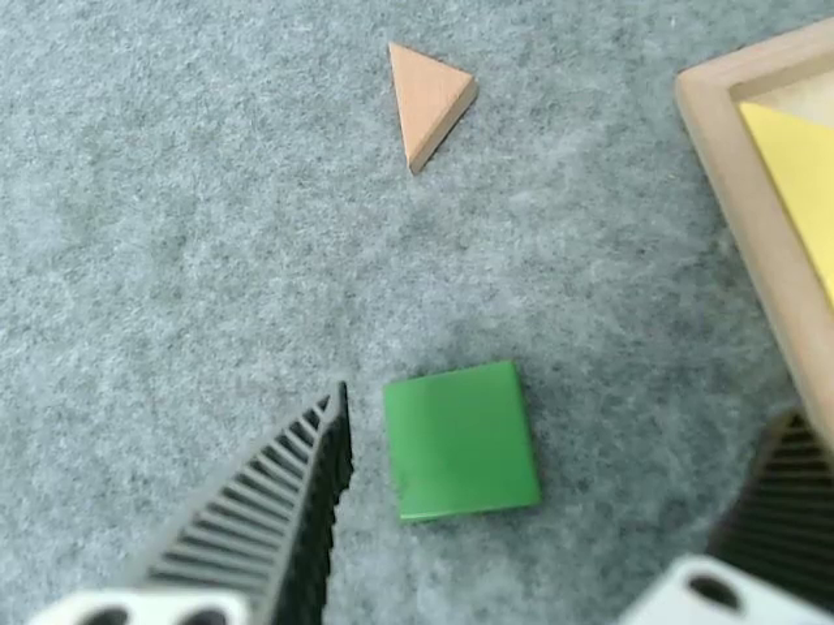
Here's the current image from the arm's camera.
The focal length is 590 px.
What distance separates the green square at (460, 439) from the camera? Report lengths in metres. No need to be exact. 0.15 m
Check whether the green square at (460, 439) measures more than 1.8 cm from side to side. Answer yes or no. yes
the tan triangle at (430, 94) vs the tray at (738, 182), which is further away the tan triangle
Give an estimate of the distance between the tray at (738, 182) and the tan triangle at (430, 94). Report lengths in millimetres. 89 mm
